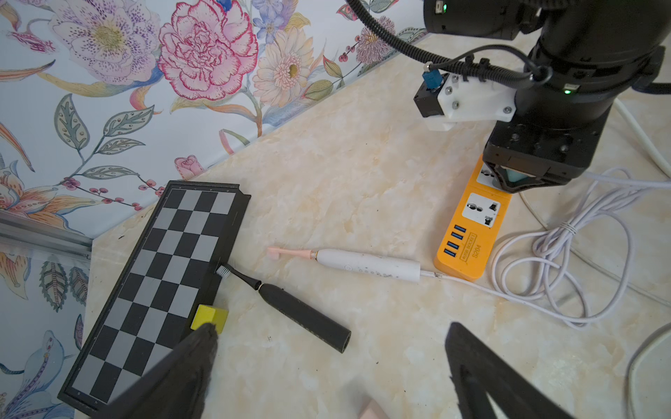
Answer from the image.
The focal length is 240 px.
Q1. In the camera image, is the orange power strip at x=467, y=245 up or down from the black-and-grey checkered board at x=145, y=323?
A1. up

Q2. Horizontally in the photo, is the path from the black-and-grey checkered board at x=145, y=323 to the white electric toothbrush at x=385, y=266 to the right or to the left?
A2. right

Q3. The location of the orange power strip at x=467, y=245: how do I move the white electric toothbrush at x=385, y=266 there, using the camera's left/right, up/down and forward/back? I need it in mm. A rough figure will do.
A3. 88 right; 28 up; 21 back

